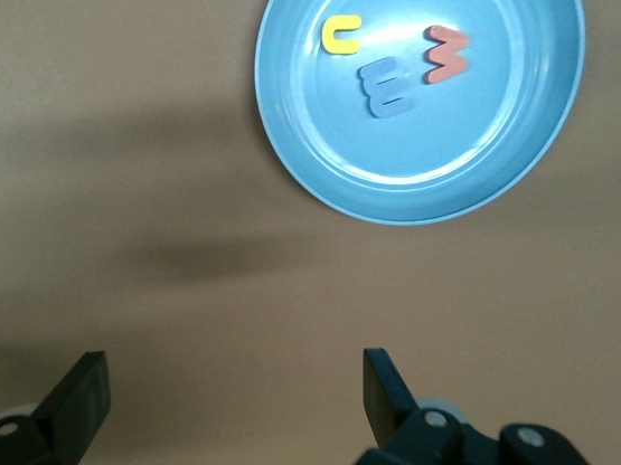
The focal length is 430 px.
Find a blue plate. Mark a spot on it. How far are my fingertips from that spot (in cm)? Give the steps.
Where the fingertips would meet: at (236, 356), depth: about 16.4 cm
Blue plate: at (421, 50), depth: about 27.7 cm
Ahead = object depth - fingertip depth = 27.7 - 16.4 = 11.3 cm
Right of the fingertips: about 11.1 cm
Down from the fingertips: about -15.5 cm
Total distance = sqrt(ahead^2 + right^2 + down^2) = sqrt(11.3^2 + 11.1^2 + (-15.5)^2) = 22.2 cm
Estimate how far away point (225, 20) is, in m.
0.280
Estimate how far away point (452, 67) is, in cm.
27.4
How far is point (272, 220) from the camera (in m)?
0.317
